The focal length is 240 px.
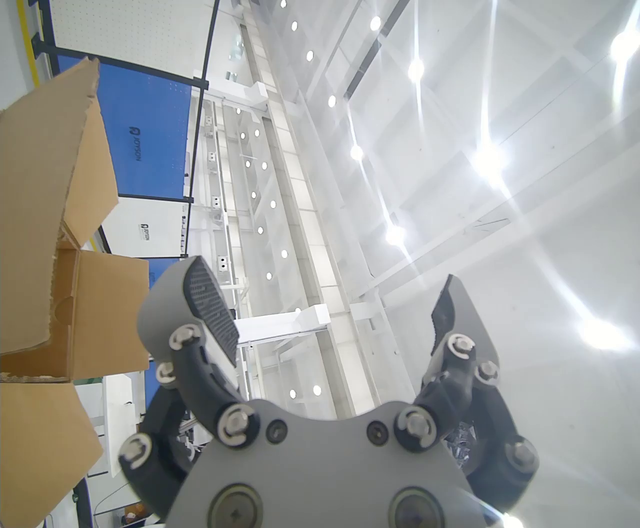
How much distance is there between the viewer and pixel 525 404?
261.0 centimetres

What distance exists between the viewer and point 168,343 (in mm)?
81

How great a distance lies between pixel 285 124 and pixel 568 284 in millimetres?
5938

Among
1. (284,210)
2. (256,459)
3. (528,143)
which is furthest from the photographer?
(284,210)

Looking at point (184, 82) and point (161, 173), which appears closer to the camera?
point (184, 82)

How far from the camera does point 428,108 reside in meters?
3.169

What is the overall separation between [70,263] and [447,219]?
3598 mm

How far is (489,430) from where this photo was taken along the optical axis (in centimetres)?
6.9

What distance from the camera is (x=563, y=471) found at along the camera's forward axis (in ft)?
7.414

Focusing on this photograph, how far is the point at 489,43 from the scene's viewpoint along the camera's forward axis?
2.404m

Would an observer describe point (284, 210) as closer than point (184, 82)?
No

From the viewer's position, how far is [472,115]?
274.9 centimetres

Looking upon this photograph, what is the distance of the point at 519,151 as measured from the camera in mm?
2450

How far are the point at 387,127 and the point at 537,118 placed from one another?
2.055 metres

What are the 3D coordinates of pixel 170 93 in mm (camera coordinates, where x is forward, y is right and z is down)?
(1870, -1291, -1403)

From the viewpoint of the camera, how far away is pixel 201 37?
1617mm

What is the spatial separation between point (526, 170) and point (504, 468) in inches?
130.21

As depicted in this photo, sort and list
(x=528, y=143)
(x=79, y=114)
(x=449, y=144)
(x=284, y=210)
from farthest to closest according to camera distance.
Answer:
(x=284, y=210) → (x=449, y=144) → (x=528, y=143) → (x=79, y=114)

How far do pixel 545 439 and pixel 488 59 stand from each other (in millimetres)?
4316

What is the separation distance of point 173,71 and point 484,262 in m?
3.611

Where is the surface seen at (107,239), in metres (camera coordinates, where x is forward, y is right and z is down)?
(3.126, -2.996, -0.330)

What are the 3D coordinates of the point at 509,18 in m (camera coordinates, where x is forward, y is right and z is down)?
(2.167, 1.907, -2.571)

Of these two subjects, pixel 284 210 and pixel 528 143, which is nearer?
pixel 528 143
